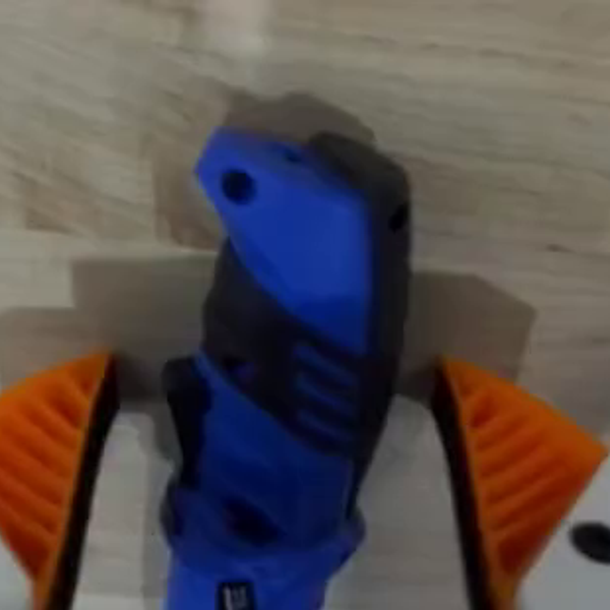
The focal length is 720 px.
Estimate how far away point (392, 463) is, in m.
0.22
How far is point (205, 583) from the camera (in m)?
0.19
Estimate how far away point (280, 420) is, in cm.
16.2
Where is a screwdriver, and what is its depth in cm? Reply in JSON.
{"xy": [286, 337], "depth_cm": 15.2}
